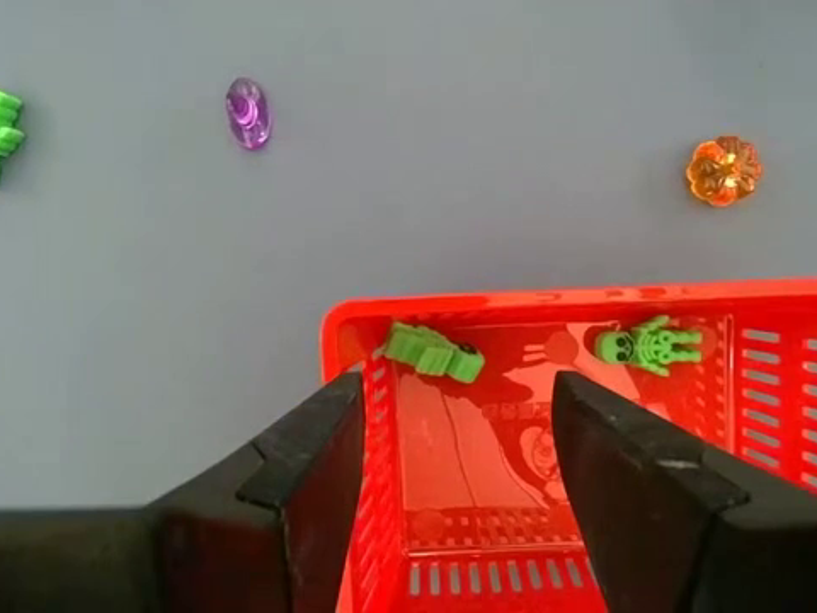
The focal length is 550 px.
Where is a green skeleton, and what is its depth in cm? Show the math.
Position in the image: (645, 348)
Edge pixels: (608, 332), (699, 354)
Size in pixels = √((699 - 608)² + (354 - 332)²) = 94 px
Real size ≈ 3.2 cm
Depth = focal length × real size / size in pixels = 550 × 3.2 / 94 = 18.7 cm
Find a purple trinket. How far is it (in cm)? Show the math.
Position in the image: (245, 101)
Edge pixels: (240, 78), (255, 148)
Size in pixels = √((255 - 240)² + (148 - 78)²) = 72 px
Real size ≈ 2.5 cm
Depth = focal length × real size / size in pixels = 550 × 2.5 / 72 = 19.1 cm
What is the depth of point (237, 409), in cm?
20.6
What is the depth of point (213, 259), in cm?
20.2
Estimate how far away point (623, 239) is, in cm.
20.1
